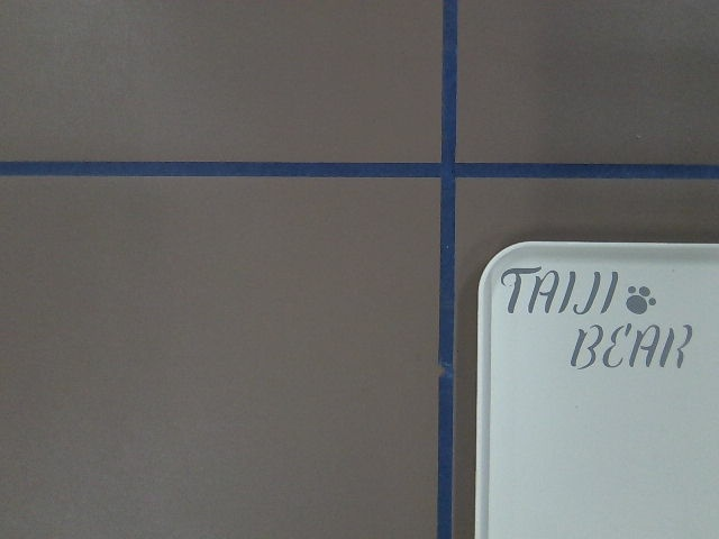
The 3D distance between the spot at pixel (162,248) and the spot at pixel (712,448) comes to 40.0 cm.
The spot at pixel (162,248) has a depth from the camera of 36.1 cm.
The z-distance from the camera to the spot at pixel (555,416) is 35.4 cm.
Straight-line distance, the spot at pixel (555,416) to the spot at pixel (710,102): 23.5 cm.
